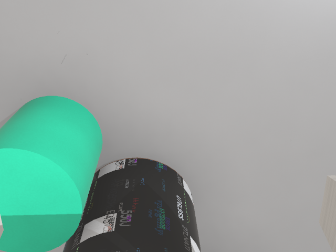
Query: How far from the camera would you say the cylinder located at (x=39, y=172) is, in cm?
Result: Around 15.7 centimeters.
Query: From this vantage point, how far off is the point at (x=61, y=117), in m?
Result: I'd estimate 0.191 meters.
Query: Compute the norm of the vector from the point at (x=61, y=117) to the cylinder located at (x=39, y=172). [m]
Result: Estimated: 0.042 meters.
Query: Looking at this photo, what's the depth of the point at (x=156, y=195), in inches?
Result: It's 7.7 inches away.
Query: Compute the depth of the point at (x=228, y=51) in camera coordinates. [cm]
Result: Looks like 20.8 centimeters.
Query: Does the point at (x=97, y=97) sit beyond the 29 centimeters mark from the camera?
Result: no
